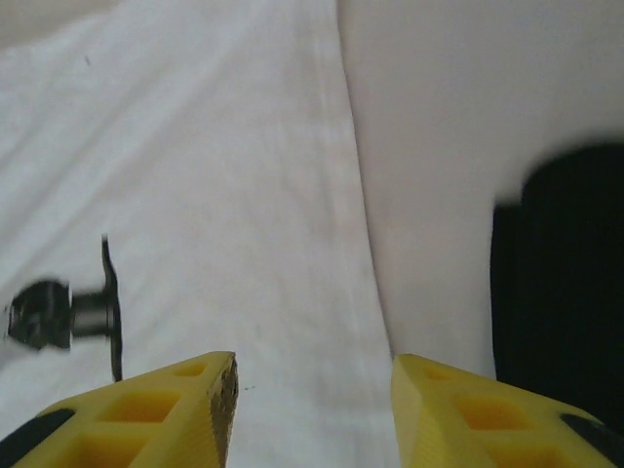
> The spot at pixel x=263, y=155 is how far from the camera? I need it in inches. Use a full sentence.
The spot at pixel x=263, y=155 has a depth from the camera of 11.0 inches.
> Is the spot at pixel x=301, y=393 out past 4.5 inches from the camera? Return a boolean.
true
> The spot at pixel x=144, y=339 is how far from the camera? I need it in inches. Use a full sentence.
The range from the camera to the spot at pixel x=144, y=339 is 11.0 inches.
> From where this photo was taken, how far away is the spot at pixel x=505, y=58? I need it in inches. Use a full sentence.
The image puts the spot at pixel x=505, y=58 at a depth of 9.6 inches.
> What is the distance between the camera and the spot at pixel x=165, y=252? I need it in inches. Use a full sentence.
From the look of it, the spot at pixel x=165, y=252 is 11.3 inches from the camera.
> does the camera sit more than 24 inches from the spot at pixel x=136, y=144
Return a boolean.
false
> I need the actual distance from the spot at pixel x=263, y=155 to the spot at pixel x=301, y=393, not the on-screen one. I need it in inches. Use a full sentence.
The real-world distance between the spot at pixel x=263, y=155 and the spot at pixel x=301, y=393 is approximately 6.5 inches.
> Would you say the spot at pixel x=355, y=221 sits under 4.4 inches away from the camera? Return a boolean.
false
